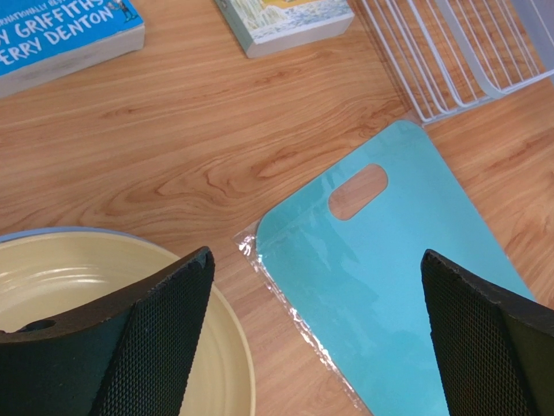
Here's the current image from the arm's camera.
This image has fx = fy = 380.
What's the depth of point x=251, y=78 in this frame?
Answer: 353 millimeters
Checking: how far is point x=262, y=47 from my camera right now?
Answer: 348 millimeters
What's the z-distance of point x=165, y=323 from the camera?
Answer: 106 millimeters
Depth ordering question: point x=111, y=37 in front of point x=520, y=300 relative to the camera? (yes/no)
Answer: No
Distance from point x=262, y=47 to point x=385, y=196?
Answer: 187 millimeters
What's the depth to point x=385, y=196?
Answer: 377 millimeters
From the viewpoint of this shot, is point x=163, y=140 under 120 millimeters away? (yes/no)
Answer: No
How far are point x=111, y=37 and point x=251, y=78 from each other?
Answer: 118 millimeters
